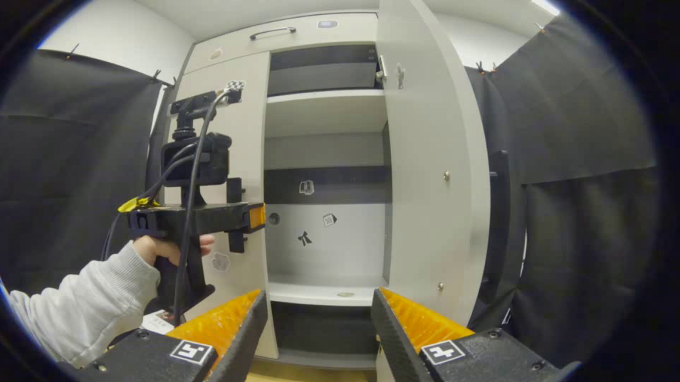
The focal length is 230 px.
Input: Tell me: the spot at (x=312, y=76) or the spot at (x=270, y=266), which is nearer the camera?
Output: the spot at (x=312, y=76)
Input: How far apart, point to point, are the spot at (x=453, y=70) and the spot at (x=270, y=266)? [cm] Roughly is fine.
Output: 72 centimeters
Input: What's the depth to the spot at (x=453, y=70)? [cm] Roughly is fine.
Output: 13 centimeters
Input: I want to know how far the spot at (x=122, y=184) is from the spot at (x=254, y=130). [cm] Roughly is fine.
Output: 95 centimeters
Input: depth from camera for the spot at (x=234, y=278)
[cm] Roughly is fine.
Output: 40 centimeters
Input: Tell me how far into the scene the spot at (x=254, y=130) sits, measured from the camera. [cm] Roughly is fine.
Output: 40 centimeters
